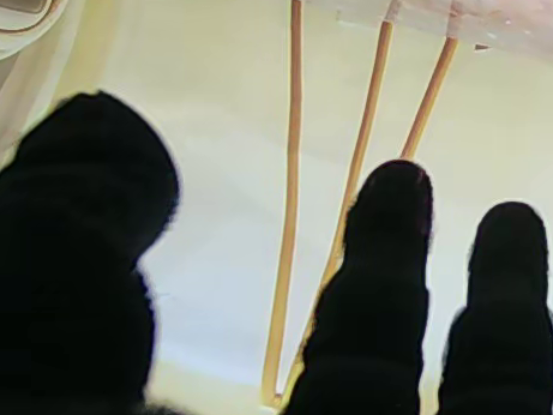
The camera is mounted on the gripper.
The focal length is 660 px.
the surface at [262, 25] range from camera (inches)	27.1
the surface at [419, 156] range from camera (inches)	24.3
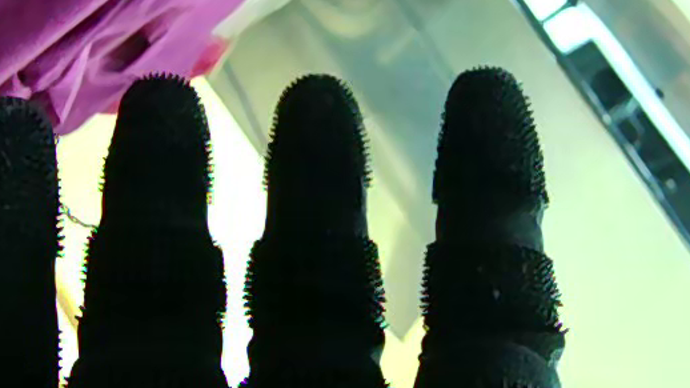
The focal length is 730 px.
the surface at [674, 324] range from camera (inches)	45.1
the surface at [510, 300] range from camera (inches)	4.3
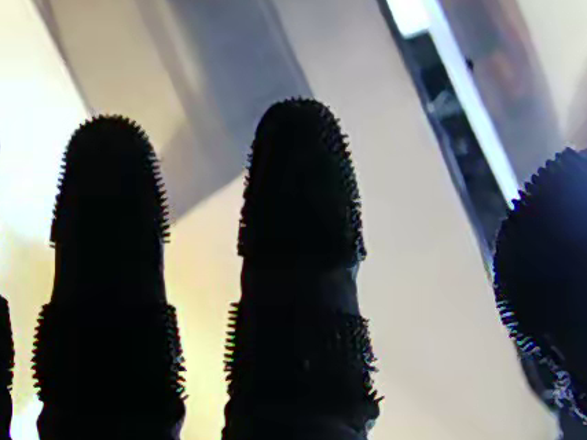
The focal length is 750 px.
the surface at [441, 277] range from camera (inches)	46.9
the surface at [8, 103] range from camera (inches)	26.1
